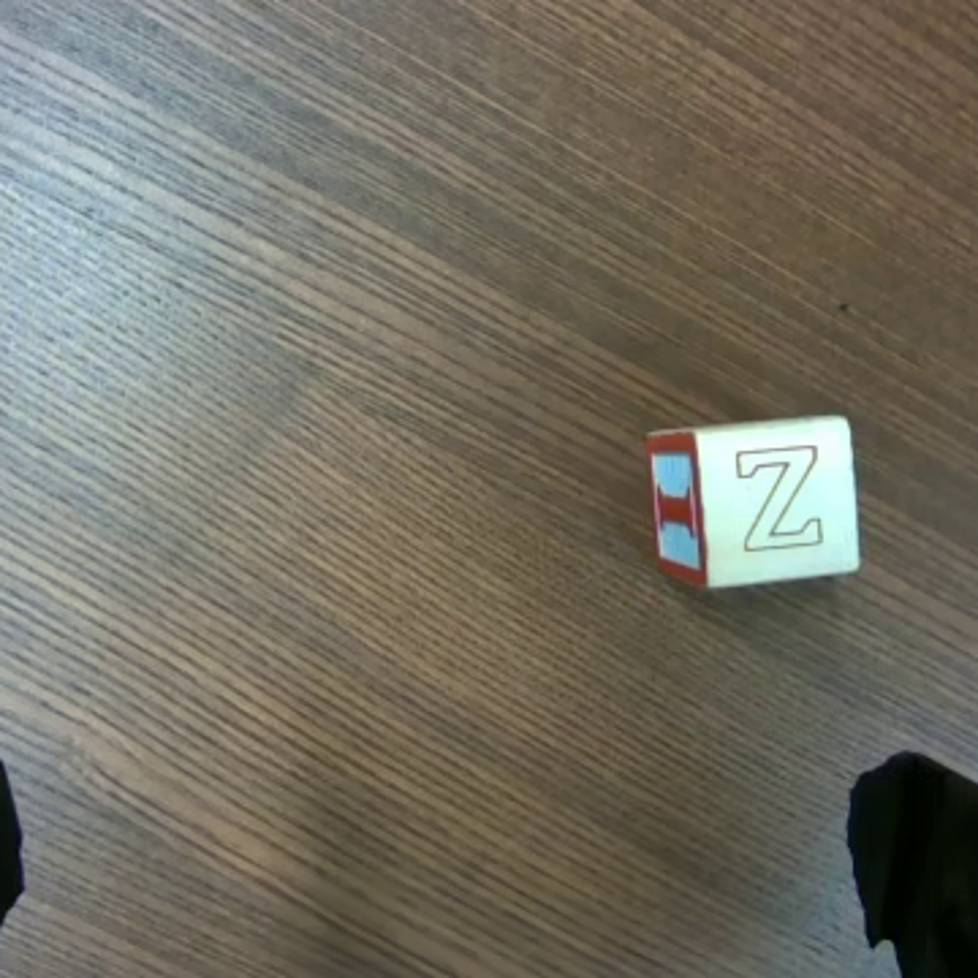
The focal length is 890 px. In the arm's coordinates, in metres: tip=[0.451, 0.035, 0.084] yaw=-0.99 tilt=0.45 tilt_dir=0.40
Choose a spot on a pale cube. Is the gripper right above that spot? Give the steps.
Pale cube: pixel (753, 479)
Where the gripper would land: (409, 641)
Error right in the image ~ 0.062 m
Error up in the image ~ 0.036 m
Image right, in the arm's axes = (cos(yaw), sin(yaw)) = (cos(-0.99), sin(-0.99)) = (0.549, -0.836)
Image up, in the arm's axes = (-sin(yaw), cos(yaw)) = (0.836, 0.549)
Move = error right * image right + error up * image up = 0.062 * (0.549, -0.836) + 0.036 * (0.836, 0.549) = (0.064, -0.032) m
New position = tip + move = (0.451, 0.035) + (0.064, -0.032) = (0.515, 0.003) m
Distance to move = sqrt(0.064**2 + (-0.032)**2) = 0.072 m
Lined up (within 0.02 m)? 0.072 >= 0.02, so no
